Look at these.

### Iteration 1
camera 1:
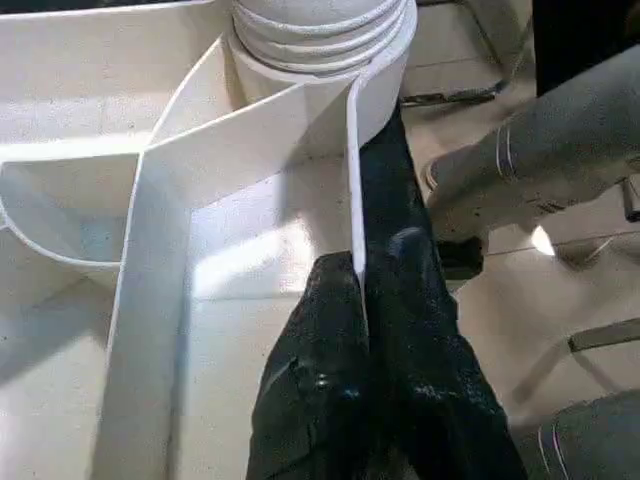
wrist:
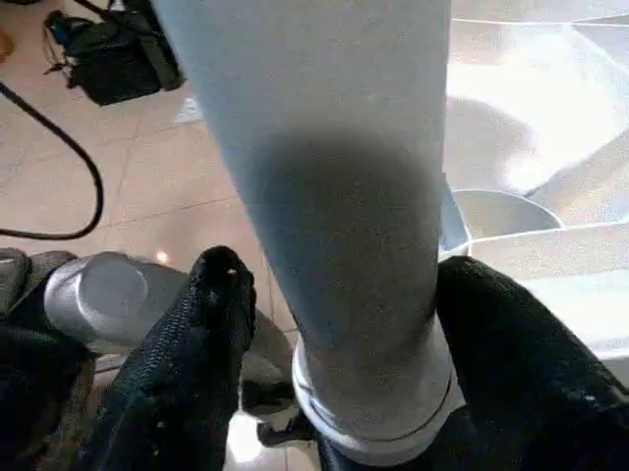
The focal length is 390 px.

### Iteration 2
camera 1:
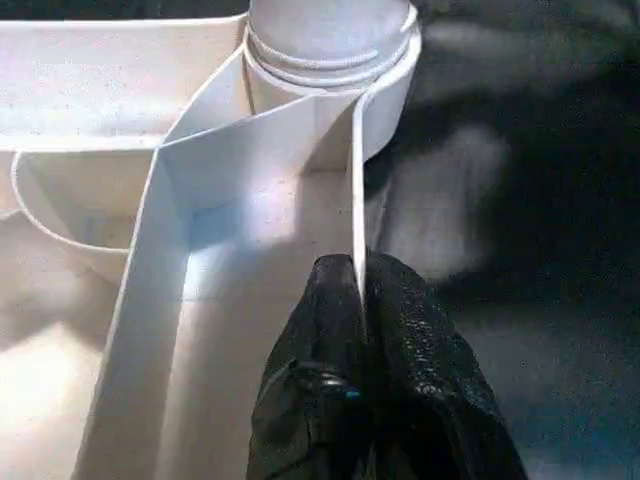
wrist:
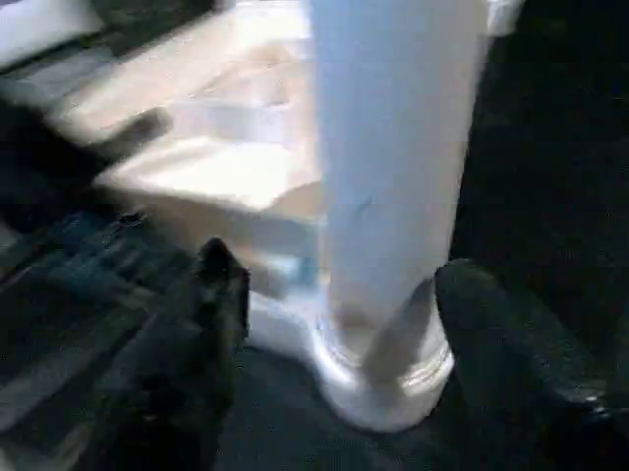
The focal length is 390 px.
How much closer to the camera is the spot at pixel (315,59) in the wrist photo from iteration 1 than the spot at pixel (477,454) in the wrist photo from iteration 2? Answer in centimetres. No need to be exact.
11 cm
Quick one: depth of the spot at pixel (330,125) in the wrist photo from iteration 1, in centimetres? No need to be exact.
6 cm
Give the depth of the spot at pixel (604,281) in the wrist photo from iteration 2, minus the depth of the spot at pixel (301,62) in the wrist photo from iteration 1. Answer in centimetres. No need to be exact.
16 cm
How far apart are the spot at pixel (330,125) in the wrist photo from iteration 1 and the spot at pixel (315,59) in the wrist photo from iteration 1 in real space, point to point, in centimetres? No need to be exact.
1 cm
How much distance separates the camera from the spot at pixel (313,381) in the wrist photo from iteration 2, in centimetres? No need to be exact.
19 cm
